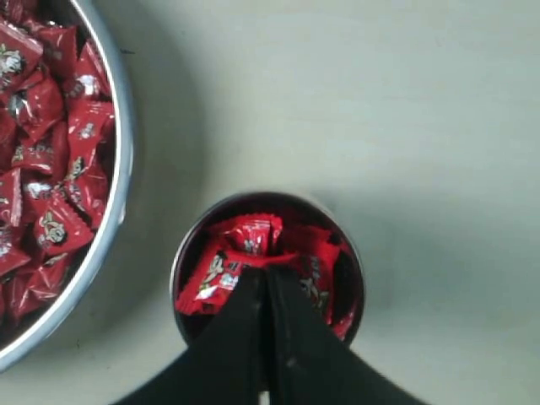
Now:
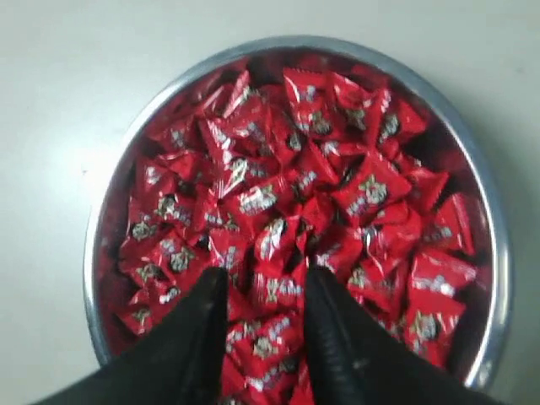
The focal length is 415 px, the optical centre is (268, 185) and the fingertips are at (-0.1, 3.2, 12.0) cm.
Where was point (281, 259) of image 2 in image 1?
out of view
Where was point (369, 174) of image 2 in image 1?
[1, 43]
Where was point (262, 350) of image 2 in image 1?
out of view
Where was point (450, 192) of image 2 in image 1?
[83, 42]
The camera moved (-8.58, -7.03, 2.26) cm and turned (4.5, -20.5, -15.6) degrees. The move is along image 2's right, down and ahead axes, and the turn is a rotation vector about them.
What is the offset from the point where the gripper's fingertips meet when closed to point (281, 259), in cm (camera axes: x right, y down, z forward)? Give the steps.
Same point in image 1: out of view, so can't triangulate
Depth ≈ 23.9 cm
Right of the camera = (x - centre x) × depth / focal length = (281 - 268) × 23.9 / 415 = 0.7 cm
Down from the camera = (y - centre y) × depth / focal length = (259 - 185) × 23.9 / 415 = 4.3 cm
From the fingertips = (right, down, depth) - fingertips = (0.7, 4.3, 23.9) - (-0.1, 3.2, 12.0) = (0.8, 1.1, 11.9) cm
Between the fingers? no
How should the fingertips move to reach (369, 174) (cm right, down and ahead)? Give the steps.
Same point in image 1: (1, 43)
Lens distortion: small
With the camera's turn undone = (1, 43) rotated by (-4.5, 20.5, 15.6) degrees = (215, 56)
Parallax in x = 215 - 369 = -154 px
Pixels from centre = 215 - 268 = -53 px
Depth = (focal length × move right - pixels from centre × move ahead) / parallax = (415 × (-8.58) - (-53) × 2.26) / (-154) = (-3560.7 - (-119.78)) / (-154) = -3440.92 / (-154) = 22.3 cm
Right of the camera = (x - centre x) × depth / focal length = (369 - 268) × 22.3 / 415 = 5.4 cm
Down from the camera = (y - centre y) × depth / focal length = (174 - 185) × 22.3 / 415 = -0.6 cm
From the fingertips = (right, down, depth) - fingertips = (5.4, -0.6, 22.3) - (-0.1, 3.2, 12.0) = (5.5, -3.8, 10.3) cm
Between the fingers? no
